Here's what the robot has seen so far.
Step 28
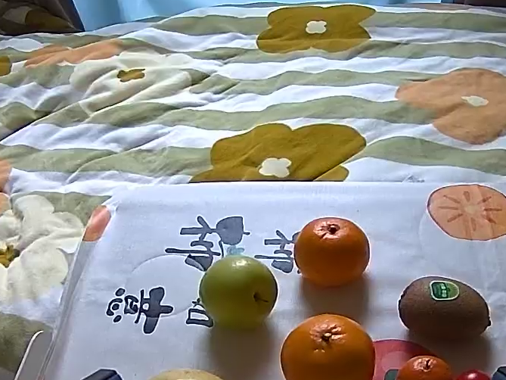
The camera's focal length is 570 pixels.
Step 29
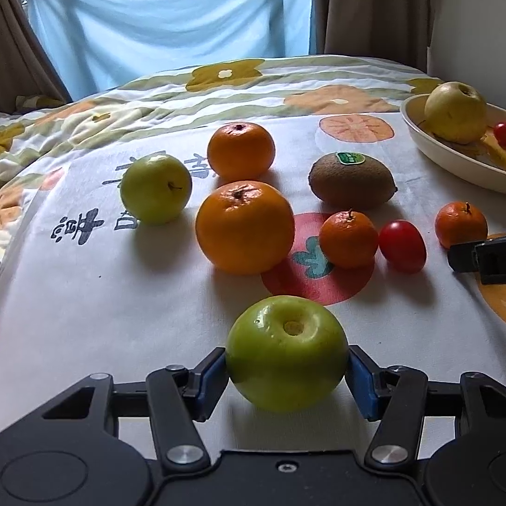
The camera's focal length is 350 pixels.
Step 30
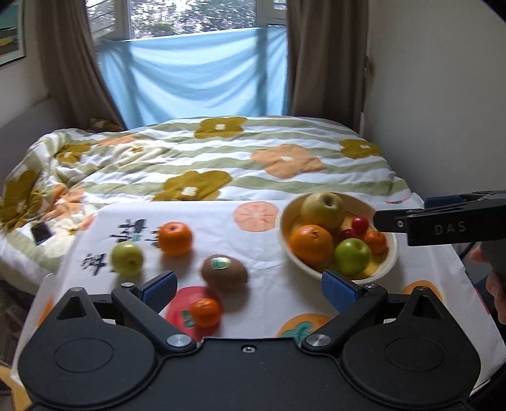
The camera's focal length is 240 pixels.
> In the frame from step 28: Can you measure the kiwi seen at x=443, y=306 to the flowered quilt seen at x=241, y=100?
Just about 30.8 inches.
